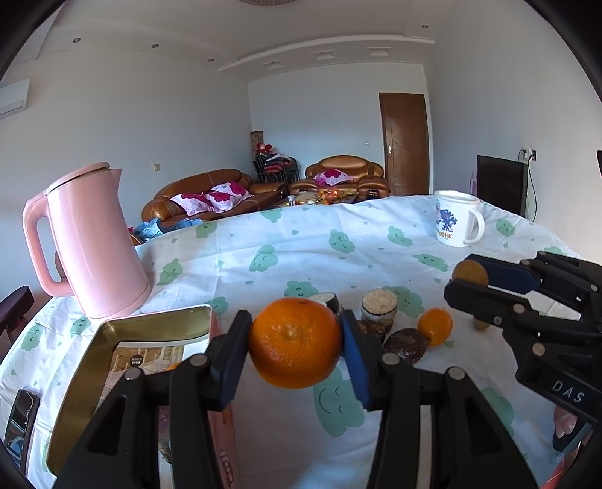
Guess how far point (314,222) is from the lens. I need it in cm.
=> 44.3
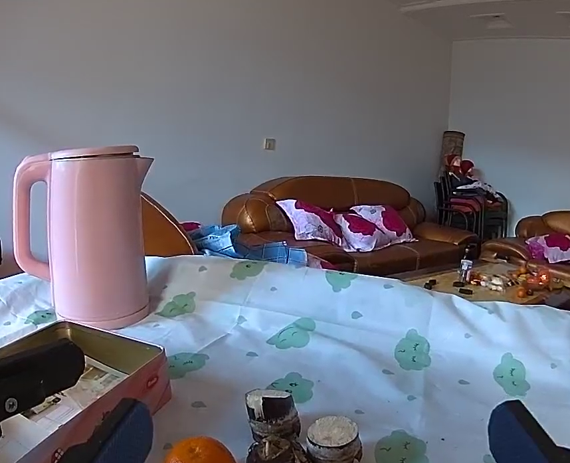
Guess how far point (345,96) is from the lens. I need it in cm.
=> 357.1
